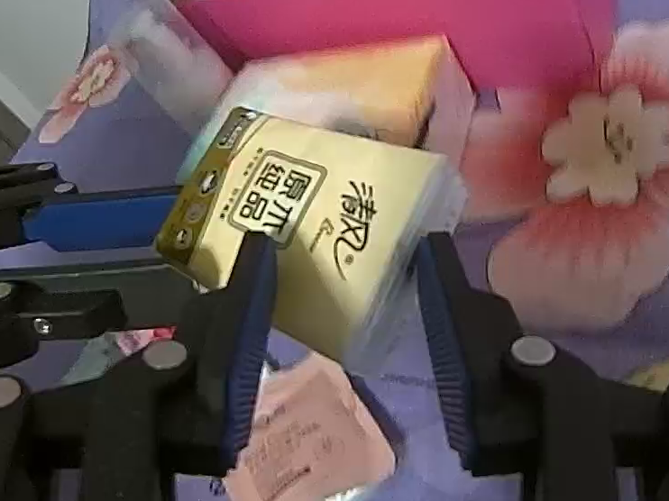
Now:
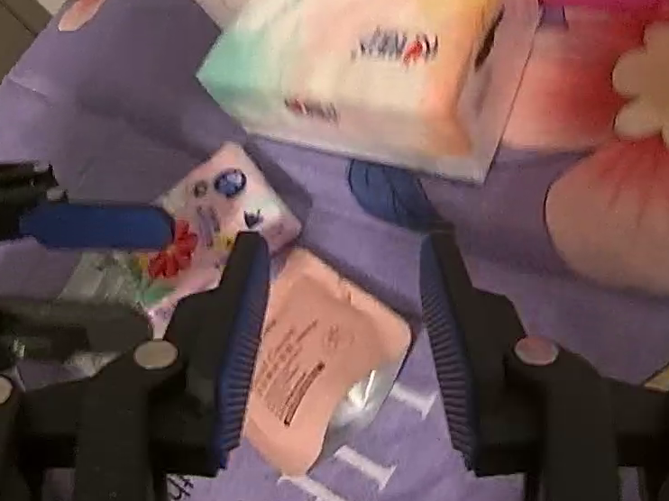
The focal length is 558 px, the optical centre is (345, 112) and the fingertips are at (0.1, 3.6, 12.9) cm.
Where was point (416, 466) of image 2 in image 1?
out of view
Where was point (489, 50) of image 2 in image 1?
[425, 138]
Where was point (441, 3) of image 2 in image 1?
[381, 101]
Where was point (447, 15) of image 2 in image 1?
[386, 111]
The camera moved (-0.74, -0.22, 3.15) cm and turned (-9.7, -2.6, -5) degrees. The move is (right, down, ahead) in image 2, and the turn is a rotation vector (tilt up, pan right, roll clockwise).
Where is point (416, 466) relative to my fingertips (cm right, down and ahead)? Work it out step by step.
Same point in image 1: out of view, so can't triangulate
Depth by eye ~ 15.5 cm
Right of the camera ~ 2.3 cm
Down from the camera ~ 11.6 cm
Offset = (right, down, depth) - fingertips = (2.3, 11.6, 15.5) - (0.1, 3.6, 12.9) = (2.2, 8.0, 2.6) cm
Between the fingers? no
